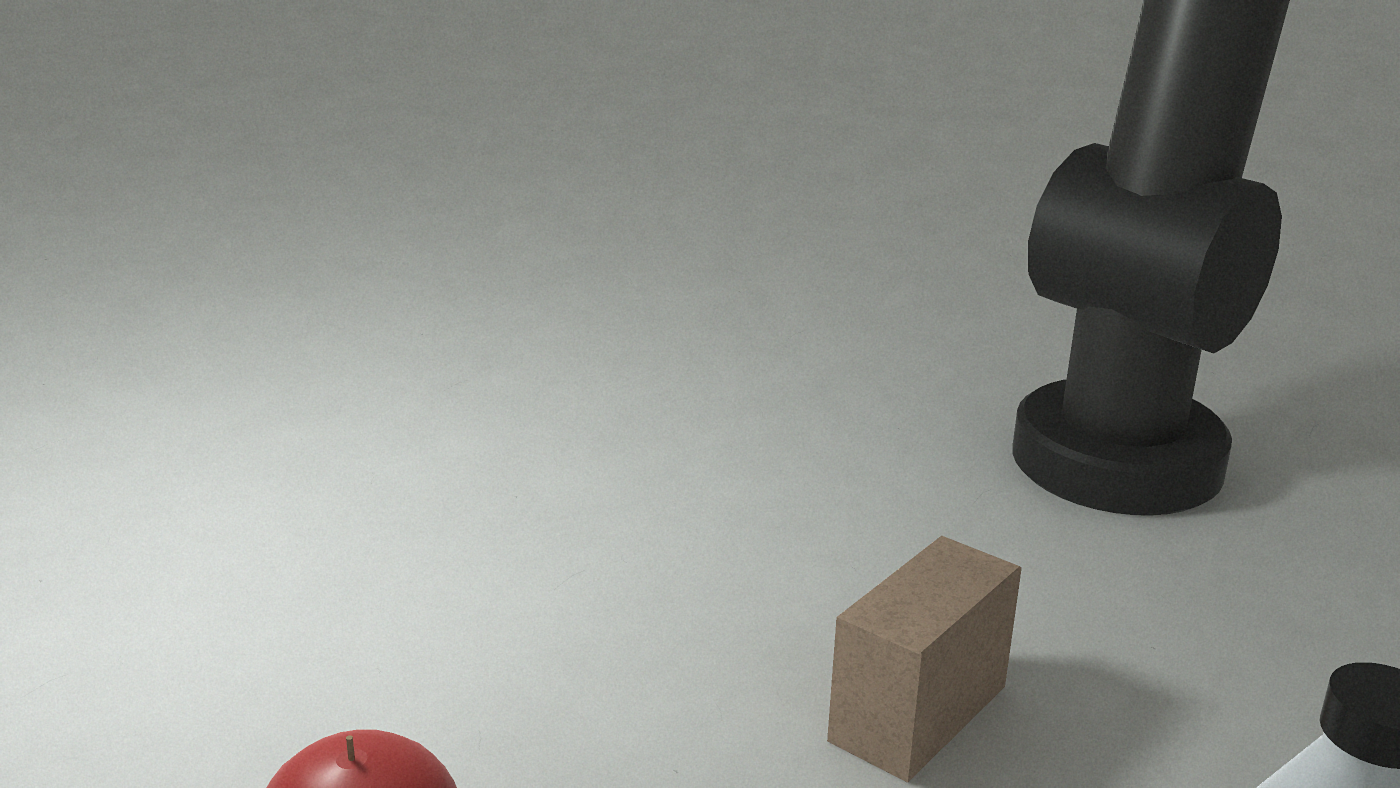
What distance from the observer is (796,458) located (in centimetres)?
92.2

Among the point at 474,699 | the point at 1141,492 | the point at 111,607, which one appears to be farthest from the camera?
the point at 1141,492

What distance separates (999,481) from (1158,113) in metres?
0.246

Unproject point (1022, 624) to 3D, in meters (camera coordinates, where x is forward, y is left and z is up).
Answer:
(0.757, -0.173, -0.124)

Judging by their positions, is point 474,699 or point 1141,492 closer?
point 474,699

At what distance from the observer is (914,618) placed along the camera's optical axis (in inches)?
24.98

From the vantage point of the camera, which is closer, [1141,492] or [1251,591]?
[1251,591]

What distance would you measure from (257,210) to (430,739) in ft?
2.701

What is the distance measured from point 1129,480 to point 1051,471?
0.048m

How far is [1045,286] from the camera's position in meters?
0.872

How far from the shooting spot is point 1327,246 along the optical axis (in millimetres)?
1323

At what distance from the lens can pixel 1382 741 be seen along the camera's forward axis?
14.89 inches

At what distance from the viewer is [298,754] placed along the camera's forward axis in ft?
1.800

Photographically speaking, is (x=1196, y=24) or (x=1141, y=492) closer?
(x=1196, y=24)

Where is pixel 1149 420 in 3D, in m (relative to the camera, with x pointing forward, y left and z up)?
(0.863, -0.275, -0.016)

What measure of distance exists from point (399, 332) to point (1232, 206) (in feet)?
2.018

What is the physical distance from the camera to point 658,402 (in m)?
0.993

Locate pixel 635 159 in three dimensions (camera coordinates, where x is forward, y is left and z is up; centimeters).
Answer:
(153.4, 7.0, 25.5)

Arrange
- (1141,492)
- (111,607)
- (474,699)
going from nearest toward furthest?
(474,699) < (111,607) < (1141,492)

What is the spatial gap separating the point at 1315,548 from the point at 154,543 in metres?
0.677

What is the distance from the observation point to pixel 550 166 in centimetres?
150.3

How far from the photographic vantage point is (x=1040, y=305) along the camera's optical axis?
117.3cm

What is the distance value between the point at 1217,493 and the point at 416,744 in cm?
54.7
